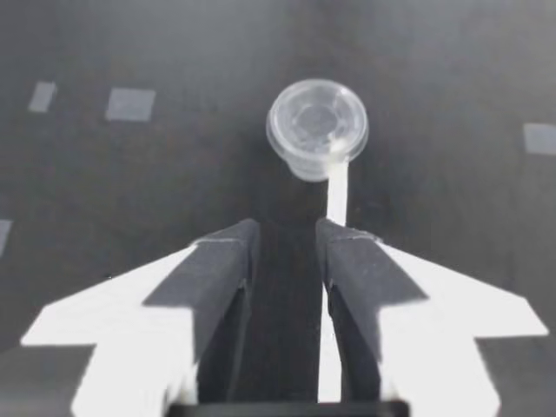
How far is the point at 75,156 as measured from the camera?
275mm

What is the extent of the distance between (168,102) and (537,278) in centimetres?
20.2

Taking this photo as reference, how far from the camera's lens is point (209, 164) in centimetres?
27.6

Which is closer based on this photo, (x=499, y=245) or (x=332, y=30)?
(x=499, y=245)

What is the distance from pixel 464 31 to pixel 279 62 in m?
0.109

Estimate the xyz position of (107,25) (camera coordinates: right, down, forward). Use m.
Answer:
(-0.106, -0.101, 0.311)

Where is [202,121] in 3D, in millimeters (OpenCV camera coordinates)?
(-48, -44, 287)

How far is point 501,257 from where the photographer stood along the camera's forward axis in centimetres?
25.8

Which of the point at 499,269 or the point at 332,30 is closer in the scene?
the point at 499,269

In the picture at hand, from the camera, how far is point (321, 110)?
25.3cm

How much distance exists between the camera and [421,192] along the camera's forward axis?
27.3cm

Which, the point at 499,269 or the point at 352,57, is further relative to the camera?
the point at 352,57

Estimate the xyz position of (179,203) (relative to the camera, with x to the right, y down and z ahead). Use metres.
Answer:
(-0.056, -0.001, 0.266)

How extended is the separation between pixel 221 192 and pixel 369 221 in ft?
0.239

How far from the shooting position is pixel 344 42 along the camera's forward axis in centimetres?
31.2

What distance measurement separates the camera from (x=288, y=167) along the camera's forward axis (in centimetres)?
27.6

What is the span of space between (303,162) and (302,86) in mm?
35

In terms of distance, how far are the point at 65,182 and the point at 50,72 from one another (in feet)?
0.225

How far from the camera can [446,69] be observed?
0.306m

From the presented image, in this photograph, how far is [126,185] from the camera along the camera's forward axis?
0.883 feet

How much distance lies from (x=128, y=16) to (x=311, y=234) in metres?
0.167
